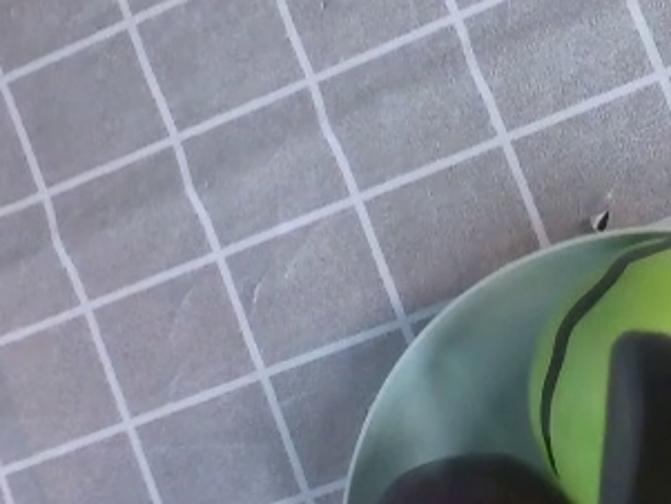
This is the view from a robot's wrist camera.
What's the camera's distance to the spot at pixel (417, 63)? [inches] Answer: 16.1 in
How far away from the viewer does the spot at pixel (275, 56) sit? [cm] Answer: 42.5 cm
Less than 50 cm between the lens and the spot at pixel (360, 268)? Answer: Yep
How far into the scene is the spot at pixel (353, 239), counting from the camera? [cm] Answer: 41.9 cm
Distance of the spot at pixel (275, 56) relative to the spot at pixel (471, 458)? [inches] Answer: 5.6 in
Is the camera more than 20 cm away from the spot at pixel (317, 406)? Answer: Yep
